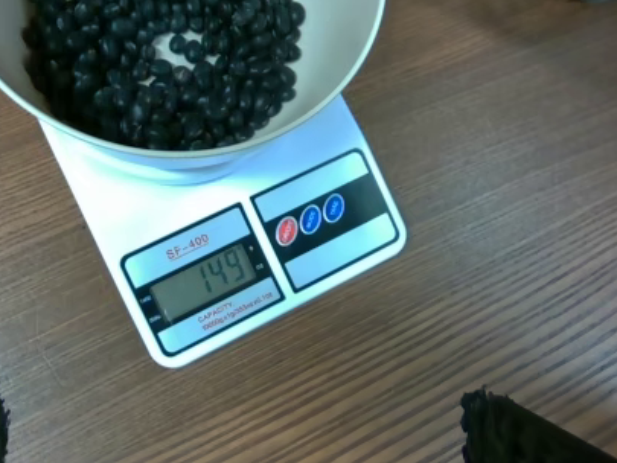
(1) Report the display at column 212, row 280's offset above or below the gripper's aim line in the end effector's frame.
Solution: Go 5.8cm down.
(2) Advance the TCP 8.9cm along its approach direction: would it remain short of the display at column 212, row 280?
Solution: Yes
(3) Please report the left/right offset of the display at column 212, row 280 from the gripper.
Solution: Looks like 1.7cm to the left.
